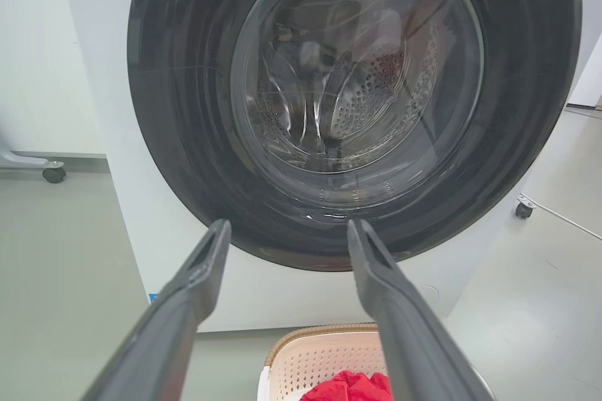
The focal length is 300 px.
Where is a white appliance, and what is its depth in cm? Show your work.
Location: (312, 105)
Opposite edges: (108, 157), (534, 157)
Apparent size = 534 - 108 = 426 px
True size: about 55.4 cm
Distance from the camera = focal length * true size / apparent size = 300 * 55.4 / 426 = 39.0 cm
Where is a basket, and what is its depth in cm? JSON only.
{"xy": [320, 350], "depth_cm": 48.5}
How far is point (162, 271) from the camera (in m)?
0.500
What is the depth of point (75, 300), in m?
0.652
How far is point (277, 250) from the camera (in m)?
0.447
